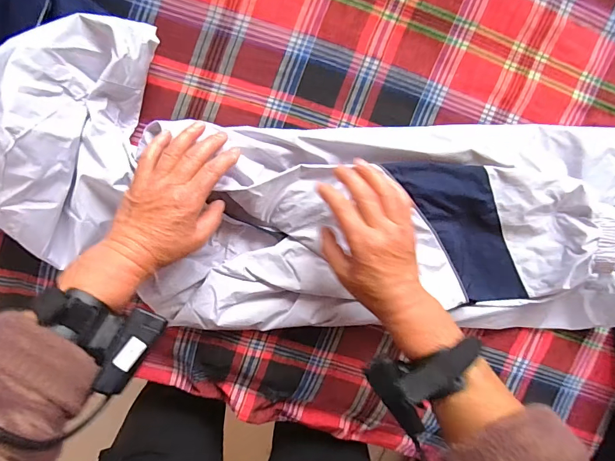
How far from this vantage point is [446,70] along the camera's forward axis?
0.435m

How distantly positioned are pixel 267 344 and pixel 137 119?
30.5 centimetres

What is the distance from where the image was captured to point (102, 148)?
37.7cm

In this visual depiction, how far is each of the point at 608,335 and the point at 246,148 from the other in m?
0.524

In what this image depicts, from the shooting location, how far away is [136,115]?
16.39 inches

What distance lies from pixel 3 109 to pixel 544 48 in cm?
55.8

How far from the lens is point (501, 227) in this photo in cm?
45.8

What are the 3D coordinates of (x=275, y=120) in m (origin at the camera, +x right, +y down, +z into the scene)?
(-0.037, -0.128, 0.437)

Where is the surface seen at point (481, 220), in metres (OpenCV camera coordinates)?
(0.206, -0.013, 0.455)

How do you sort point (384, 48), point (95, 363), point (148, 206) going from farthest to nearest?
point (384, 48)
point (148, 206)
point (95, 363)

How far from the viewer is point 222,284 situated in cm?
43.8

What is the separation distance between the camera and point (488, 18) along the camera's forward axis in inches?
16.52

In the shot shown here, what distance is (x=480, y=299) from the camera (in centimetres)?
46.7

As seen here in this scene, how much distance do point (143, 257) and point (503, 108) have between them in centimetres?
42.8

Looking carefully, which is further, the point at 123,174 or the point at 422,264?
the point at 422,264

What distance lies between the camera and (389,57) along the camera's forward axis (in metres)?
0.428

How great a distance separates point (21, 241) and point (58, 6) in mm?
233

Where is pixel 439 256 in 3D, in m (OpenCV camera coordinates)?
(0.152, 0.029, 0.445)

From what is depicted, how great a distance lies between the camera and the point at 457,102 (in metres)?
0.443

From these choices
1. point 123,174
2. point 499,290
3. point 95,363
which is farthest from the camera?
point 499,290

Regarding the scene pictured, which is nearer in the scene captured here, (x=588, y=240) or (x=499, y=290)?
(x=588, y=240)

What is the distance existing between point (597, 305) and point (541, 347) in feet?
0.287

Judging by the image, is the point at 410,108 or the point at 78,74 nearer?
the point at 78,74
